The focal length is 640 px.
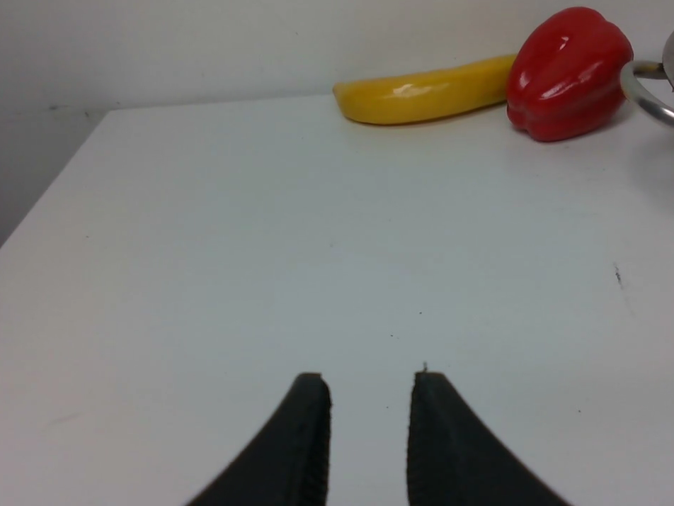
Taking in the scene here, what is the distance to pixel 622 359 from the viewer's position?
0.973 ft

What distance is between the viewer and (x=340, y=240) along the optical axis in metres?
0.397

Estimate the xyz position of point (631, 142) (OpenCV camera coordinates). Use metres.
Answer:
(0.205, -0.077, 0.442)

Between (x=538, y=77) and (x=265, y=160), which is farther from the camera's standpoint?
(x=265, y=160)

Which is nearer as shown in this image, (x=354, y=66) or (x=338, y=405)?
(x=338, y=405)

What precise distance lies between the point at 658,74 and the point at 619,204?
3.07 inches

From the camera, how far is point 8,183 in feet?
2.129

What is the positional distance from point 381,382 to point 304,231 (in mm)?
135

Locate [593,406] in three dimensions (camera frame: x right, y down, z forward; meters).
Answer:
(0.113, 0.068, 0.279)

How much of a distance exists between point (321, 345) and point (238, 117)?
11.17 inches

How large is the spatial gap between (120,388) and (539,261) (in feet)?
0.768

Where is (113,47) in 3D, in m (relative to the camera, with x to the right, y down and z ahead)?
(-0.187, -0.172, 0.546)

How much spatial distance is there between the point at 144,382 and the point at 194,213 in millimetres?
148

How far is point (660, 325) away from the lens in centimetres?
31.0

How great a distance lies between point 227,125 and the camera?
542mm

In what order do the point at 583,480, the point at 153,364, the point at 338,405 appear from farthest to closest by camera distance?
the point at 153,364 → the point at 338,405 → the point at 583,480

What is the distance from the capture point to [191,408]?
0.308m

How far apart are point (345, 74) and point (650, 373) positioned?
1.184 feet

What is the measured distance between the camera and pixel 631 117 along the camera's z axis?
46.8 centimetres

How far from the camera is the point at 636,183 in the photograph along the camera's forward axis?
15.85 inches

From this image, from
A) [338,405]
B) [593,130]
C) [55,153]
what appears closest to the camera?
[338,405]

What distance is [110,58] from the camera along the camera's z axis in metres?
0.553

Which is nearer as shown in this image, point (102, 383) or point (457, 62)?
point (102, 383)
